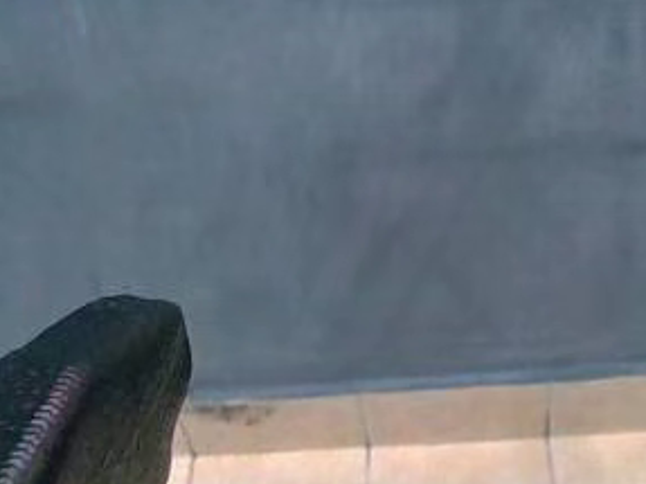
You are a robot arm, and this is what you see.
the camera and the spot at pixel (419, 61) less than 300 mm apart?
no
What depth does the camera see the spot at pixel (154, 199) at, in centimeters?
74 cm
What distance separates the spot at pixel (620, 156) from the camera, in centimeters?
68 cm
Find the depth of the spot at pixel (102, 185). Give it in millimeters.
731 mm
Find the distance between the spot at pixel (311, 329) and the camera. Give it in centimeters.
84 cm
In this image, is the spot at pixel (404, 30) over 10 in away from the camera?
yes
